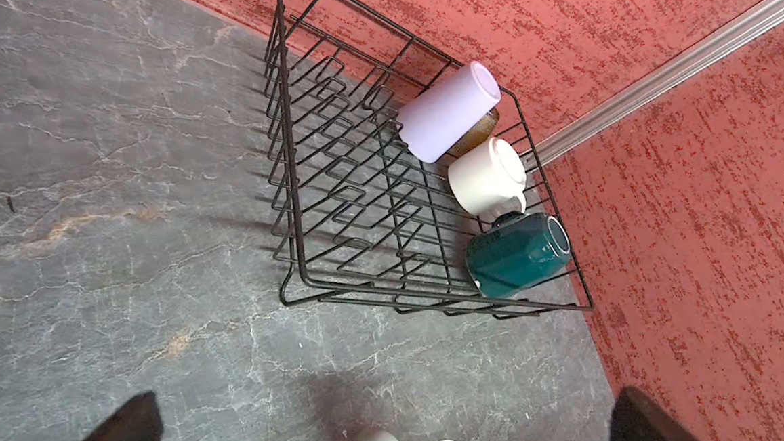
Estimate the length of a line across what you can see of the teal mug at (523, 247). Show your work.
Physical size ≈ 12.9 cm
Endpoints: (469, 272), (564, 229)
Size in pixels = √((564 - 469)² + (272 - 229)²) = 104 px
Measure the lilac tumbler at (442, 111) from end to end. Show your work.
Physical size ≈ 14.3 cm
Endpoints: (407, 145), (487, 70)
Size in pixels = √((487 - 407)² + (145 - 70)²) = 110 px
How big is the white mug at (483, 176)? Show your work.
Physical size ≈ 10.7 cm
Endpoints: (449, 178), (525, 174)
Size in pixels = √((525 - 449)² + (178 - 174)²) = 76 px
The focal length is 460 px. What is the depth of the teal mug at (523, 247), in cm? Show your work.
Depth = focal length · physical size / size in pixels = 460 · 12.9 / 104 = 57.1 cm
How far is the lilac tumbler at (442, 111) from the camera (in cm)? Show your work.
Depth = focal length · physical size / size in pixels = 460 · 14.3 / 110 = 59.8 cm
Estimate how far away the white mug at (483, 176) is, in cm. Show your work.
Depth = focal length · physical size / size in pixels = 460 · 10.7 / 76 = 64.8 cm
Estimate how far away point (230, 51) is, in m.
0.528
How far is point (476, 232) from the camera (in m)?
0.697
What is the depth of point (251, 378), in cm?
36.9
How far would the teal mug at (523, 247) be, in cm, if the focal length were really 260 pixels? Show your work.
Depth = focal length · physical size / size in pixels = 260 · 12.9 / 104 = 32.2 cm
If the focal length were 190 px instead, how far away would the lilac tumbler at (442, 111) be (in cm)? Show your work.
Depth = focal length · physical size / size in pixels = 190 · 14.3 / 110 = 24.7 cm
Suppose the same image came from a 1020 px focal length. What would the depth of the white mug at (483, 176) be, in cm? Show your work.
Depth = focal length · physical size / size in pixels = 1020 · 10.7 / 76 = 143.6 cm
